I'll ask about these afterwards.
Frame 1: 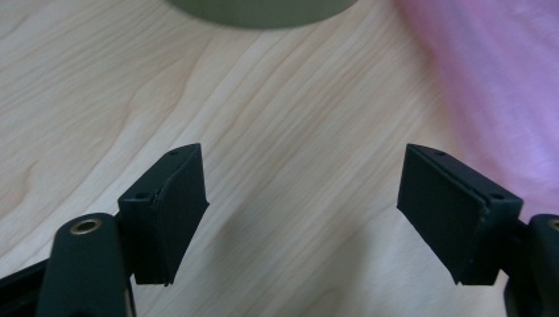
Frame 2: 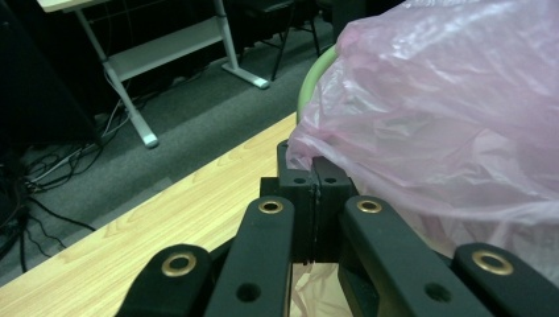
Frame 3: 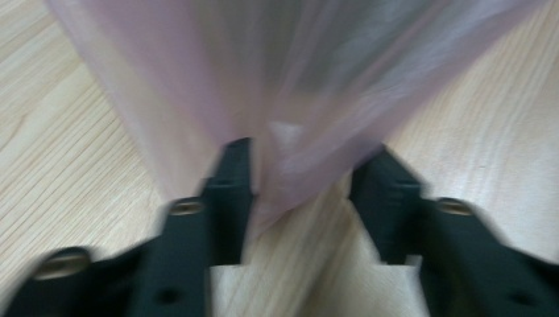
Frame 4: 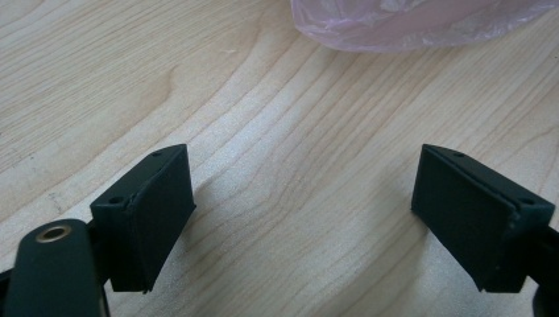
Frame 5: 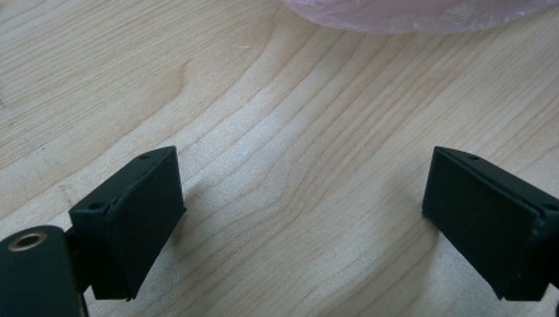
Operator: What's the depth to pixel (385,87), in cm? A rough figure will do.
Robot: 12 cm.
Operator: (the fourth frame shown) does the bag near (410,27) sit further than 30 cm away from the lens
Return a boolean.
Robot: False
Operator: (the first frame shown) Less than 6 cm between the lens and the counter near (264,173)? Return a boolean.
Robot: False
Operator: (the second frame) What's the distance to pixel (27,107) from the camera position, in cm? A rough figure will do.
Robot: 132 cm.
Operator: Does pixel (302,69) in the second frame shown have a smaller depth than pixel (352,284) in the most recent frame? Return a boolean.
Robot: False
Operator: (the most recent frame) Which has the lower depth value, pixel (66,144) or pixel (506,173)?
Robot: Pixel (506,173).
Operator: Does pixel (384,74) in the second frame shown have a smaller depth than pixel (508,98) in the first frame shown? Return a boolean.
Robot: True
